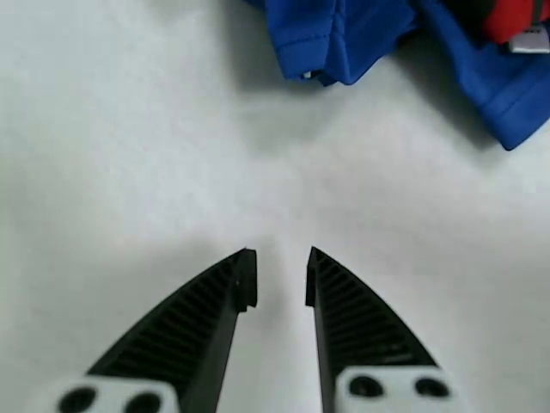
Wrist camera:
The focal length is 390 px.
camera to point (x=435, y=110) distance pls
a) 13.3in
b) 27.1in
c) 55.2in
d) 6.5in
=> d
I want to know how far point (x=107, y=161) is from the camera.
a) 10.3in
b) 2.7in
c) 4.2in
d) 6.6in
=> d
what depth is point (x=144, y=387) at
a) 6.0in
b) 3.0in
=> b
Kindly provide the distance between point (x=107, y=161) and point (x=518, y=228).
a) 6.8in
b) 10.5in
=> a
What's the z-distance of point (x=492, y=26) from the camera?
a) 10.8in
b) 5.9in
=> b
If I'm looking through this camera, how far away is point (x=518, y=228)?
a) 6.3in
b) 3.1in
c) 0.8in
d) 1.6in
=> a
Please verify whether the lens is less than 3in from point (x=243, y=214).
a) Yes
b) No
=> b
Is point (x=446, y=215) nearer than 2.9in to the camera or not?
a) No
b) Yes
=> a
